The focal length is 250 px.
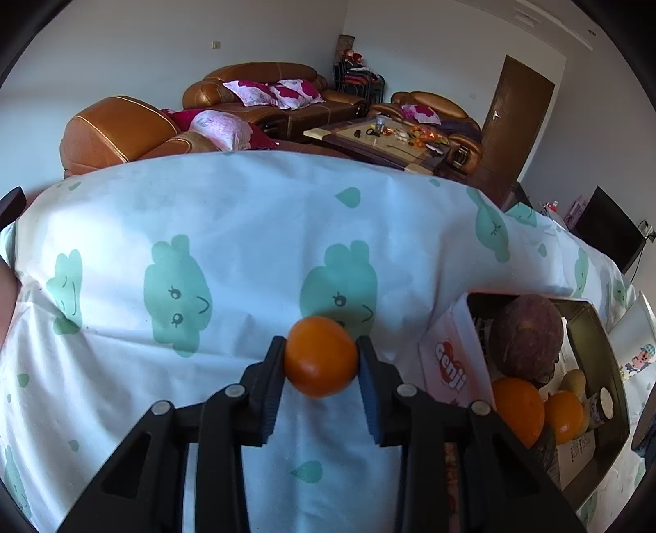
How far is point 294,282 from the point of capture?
130mm

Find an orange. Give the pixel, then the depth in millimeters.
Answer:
(320,357), 99 millimeters

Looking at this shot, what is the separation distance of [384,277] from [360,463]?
0.100 metres

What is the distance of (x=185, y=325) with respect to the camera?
124mm

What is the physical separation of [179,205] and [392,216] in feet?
0.388

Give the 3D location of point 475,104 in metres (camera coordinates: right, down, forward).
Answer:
(2.379, -2.705, 2.576)

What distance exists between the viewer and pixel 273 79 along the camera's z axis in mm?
2011

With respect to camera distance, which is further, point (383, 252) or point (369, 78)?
point (369, 78)

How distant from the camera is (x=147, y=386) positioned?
0.331ft

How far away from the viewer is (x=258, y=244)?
0.124 meters

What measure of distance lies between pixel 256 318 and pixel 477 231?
0.148m

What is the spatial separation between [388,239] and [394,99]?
3.967 meters

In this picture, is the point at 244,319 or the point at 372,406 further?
the point at 244,319

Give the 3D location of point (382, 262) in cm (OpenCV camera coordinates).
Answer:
(3.4, -1.0, 13.6)

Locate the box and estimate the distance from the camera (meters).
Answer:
(451,361), 0.106 meters

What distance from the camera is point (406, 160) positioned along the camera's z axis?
1.244 metres

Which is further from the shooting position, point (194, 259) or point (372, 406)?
point (194, 259)

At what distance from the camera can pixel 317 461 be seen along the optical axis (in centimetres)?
9.4

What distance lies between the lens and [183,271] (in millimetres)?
119

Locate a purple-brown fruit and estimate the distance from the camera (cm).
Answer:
(527, 336), 9.3 cm
